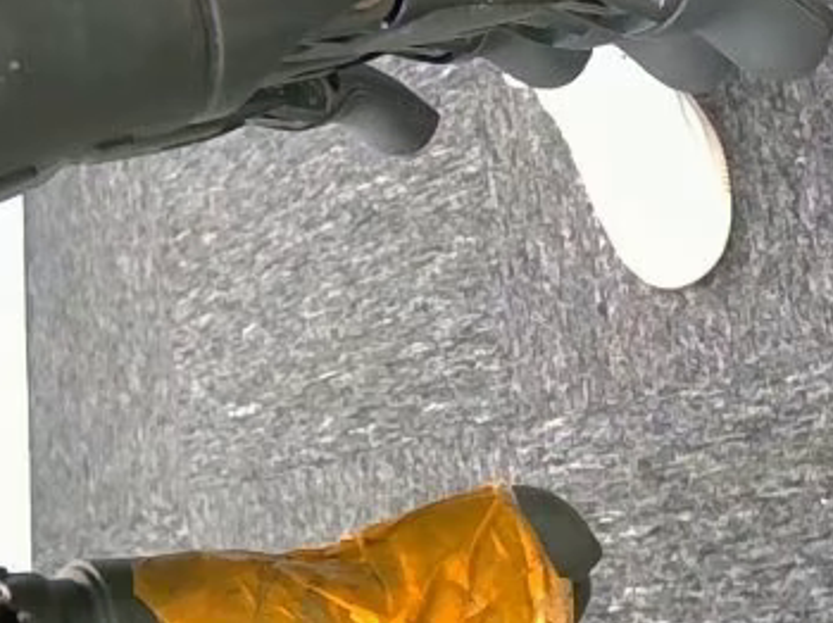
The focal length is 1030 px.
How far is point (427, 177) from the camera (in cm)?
84.7
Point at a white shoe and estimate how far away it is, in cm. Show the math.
Position in the image: (643, 143)
Edges: (588, 195), (714, 132)
Size in the image = sqrt((714 - 588)^2 + (195 - 132)^2) = 141 px
Actual size: about 9.6 cm
Distance from the camera = focal length * actual size / size in the image = 1030 * 9.6 / 141 = 70.1 cm
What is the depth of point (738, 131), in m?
0.654
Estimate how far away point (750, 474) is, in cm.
63.6
